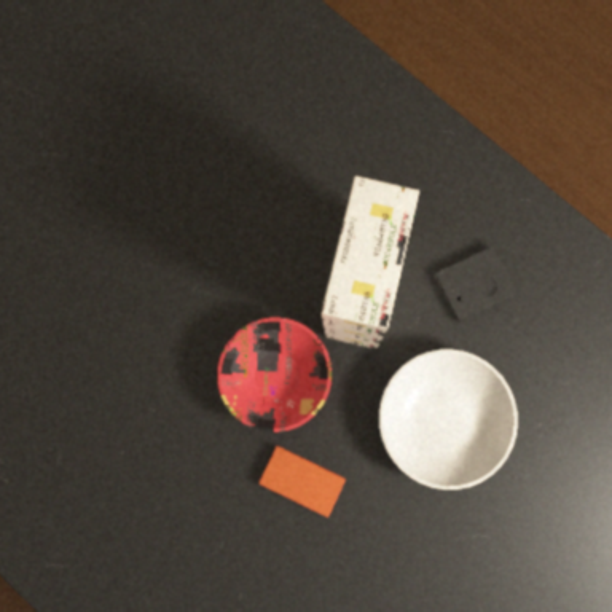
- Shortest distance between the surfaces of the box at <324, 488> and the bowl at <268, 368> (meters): 0.03
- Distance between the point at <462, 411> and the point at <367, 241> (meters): 0.29
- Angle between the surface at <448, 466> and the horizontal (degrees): 39
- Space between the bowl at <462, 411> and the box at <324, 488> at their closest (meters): 0.06
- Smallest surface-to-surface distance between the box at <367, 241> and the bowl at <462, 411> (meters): 0.04
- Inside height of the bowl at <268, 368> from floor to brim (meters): 0.04
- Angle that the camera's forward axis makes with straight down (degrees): 9
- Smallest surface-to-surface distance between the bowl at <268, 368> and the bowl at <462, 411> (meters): 0.06
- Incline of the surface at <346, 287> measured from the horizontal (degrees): 0
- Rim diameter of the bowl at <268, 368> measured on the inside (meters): 0.12
